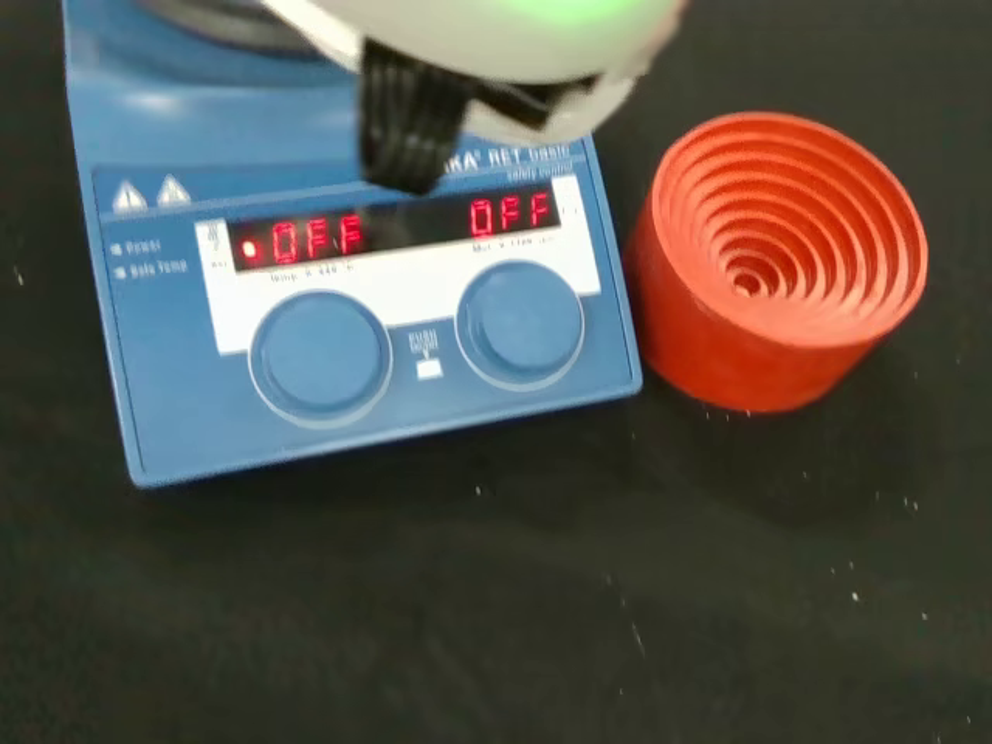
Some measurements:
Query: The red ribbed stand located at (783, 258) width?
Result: A gripper closing on the red ribbed stand located at (783, 258) needs an opening of about 0.091 m.
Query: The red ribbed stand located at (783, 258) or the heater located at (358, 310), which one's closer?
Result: Depth-wise, of the heater located at (358, 310) and the red ribbed stand located at (783, 258), the nearer is the heater.
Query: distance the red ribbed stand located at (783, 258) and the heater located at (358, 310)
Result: The distance separating the red ribbed stand located at (783, 258) and the heater located at (358, 310) is roughly 0.163 m.
